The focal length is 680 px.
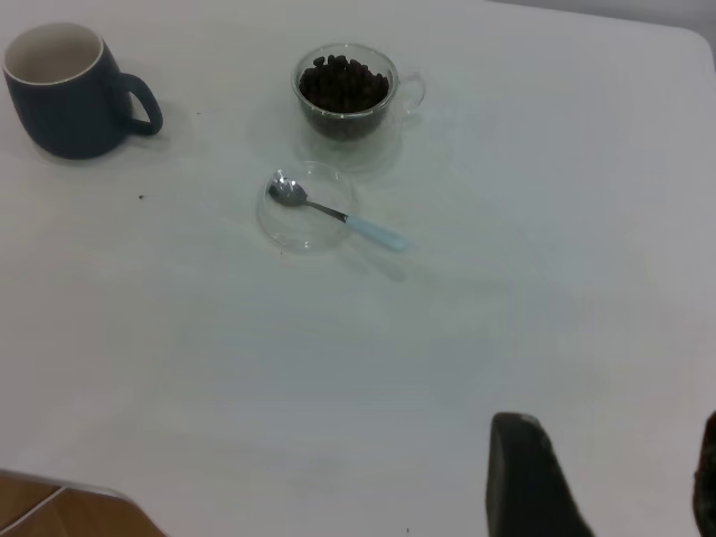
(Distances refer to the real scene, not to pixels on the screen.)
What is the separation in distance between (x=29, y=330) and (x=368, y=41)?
42.1cm

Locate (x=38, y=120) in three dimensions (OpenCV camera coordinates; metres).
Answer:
(-0.253, -0.125, 0.556)

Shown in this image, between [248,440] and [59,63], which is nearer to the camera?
[248,440]

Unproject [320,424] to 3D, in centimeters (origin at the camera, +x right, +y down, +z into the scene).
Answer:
(-2.2, 10.5, 47.7)

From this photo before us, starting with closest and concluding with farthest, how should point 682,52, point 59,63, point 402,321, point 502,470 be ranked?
point 502,470
point 402,321
point 59,63
point 682,52

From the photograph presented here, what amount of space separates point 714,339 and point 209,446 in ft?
1.25

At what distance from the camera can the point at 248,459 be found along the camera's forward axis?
0.46 m

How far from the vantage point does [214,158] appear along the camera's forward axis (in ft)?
1.99

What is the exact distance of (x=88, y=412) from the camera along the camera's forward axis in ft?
1.57

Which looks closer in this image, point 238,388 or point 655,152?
point 238,388

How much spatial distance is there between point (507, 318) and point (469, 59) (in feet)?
0.96

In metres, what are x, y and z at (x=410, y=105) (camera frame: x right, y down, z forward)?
(0.055, -0.161, 0.648)

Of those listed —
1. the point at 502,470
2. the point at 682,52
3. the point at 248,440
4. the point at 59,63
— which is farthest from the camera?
the point at 682,52

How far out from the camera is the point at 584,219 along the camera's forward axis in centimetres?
58.0

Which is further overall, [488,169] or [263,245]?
[488,169]

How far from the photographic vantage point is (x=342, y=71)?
0.57 meters

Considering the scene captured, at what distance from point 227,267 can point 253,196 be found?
75 mm

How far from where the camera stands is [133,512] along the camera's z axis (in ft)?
1.52

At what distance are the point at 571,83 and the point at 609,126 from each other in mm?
63

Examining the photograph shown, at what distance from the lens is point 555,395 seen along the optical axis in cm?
49.4

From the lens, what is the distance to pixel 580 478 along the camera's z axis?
0.46 metres

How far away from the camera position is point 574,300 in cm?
53.8

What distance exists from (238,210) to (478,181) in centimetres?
21.0
